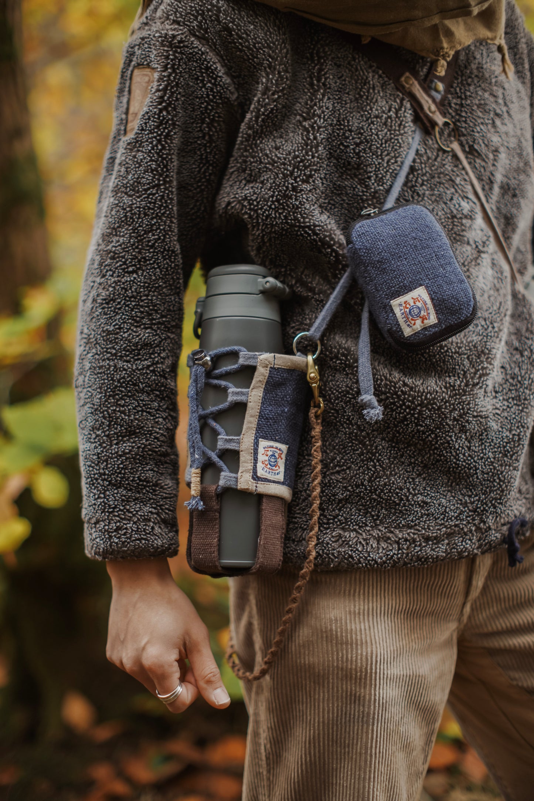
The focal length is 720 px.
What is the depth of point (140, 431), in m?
0.64
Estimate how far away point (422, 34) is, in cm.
63.1
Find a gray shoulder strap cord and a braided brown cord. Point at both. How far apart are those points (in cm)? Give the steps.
Gray shoulder strap cord: pixel (433, 124), depth ≈ 65.7 cm
Braided brown cord: pixel (302, 572), depth ≈ 61.6 cm
Gap in the image plane ≈ 41.5 cm
Depth gap = 65.7 − 61.6 = 4.1 cm
Straight-line distance = √(gap in the image plane² + depth gap²) = √(41.5² + 4.1²) = 41.7 cm
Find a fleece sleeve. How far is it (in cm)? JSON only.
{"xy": [146, 283], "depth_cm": 64.3}
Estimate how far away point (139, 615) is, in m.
0.62
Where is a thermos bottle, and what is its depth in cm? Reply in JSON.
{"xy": [254, 331], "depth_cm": 63.3}
